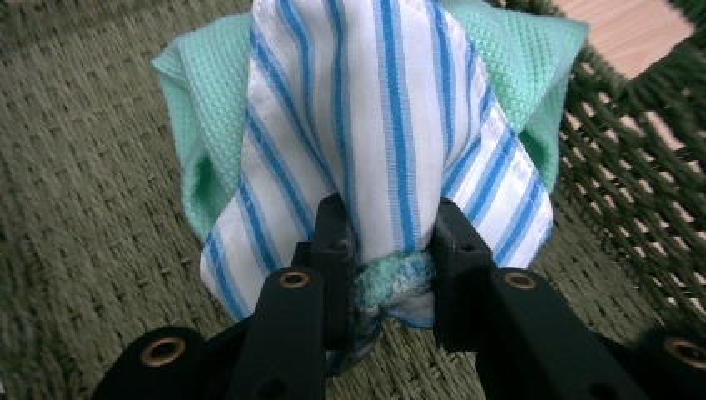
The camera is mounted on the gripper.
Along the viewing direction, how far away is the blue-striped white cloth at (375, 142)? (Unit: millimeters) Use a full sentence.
The distance from the camera to the blue-striped white cloth at (375, 142) is 85 millimeters.

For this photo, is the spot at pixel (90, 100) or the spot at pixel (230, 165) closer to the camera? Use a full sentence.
In the comparison between the spot at pixel (90, 100) and the spot at pixel (230, 165), the closer to the camera is the spot at pixel (230, 165).

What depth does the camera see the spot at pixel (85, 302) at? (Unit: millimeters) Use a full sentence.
From the lens, the spot at pixel (85, 302) is about 168 millimeters away.

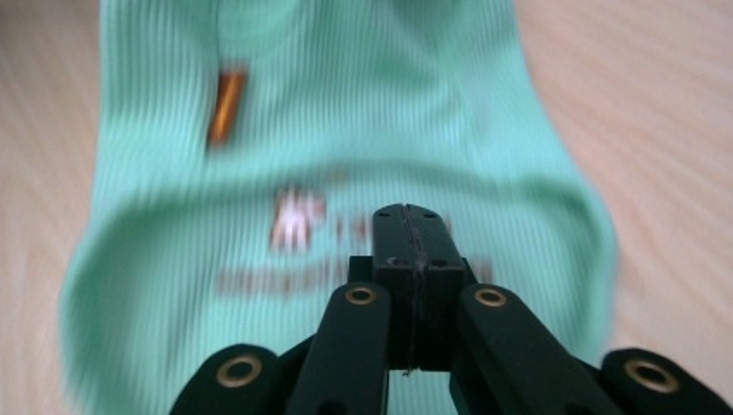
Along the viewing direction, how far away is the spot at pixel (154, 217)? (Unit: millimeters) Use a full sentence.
The distance from the camera to the spot at pixel (154, 217) is 144 millimeters.

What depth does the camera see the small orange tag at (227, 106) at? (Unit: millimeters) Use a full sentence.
From the lens, the small orange tag at (227, 106) is about 164 millimeters away.

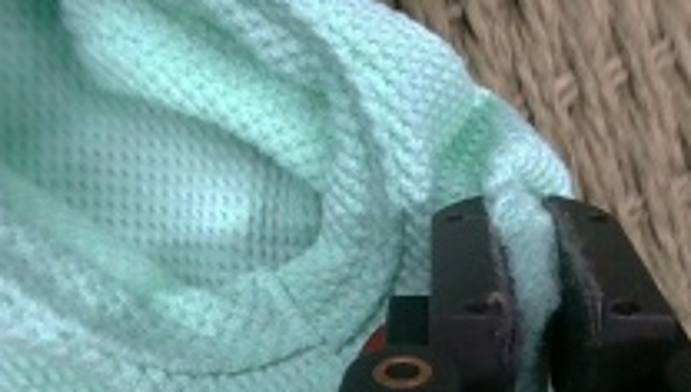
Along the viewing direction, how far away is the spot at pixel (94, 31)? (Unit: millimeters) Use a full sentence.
The distance from the camera to the spot at pixel (94, 31) is 107 millimeters.

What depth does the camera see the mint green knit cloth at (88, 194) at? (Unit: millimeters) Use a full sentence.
From the lens, the mint green knit cloth at (88, 194) is about 117 millimeters away.

